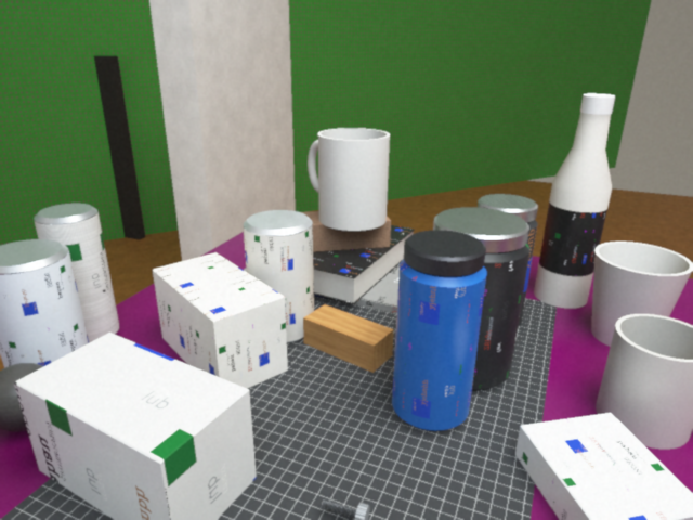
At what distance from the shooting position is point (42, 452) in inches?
13.78

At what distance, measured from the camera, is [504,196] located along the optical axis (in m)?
0.527

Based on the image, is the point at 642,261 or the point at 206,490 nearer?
the point at 206,490

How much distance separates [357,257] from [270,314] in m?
0.199

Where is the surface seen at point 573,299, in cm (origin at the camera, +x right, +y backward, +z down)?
(25.8, -58.9, 4.5)

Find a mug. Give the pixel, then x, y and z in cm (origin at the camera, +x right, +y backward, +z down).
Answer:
(351, 177), at (0.5, -57.4, -9.2)

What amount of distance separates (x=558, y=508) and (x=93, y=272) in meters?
0.431

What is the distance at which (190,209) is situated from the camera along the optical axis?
1.411 m

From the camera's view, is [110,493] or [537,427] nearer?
[110,493]

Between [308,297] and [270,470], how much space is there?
183 mm

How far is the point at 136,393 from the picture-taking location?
1.066 ft

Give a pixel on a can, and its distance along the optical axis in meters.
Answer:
(86, 261), 0.479 meters

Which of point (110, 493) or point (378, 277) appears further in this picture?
point (378, 277)

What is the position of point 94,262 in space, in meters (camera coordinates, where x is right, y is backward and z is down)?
(-0.237, -0.487, 0.003)

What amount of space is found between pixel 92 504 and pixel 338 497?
16.0 cm

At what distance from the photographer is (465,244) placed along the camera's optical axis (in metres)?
0.369

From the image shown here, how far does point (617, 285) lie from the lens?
0.490m

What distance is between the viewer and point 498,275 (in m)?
0.403

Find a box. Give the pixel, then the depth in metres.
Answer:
[140,431], 0.294 metres

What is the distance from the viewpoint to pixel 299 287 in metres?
0.497
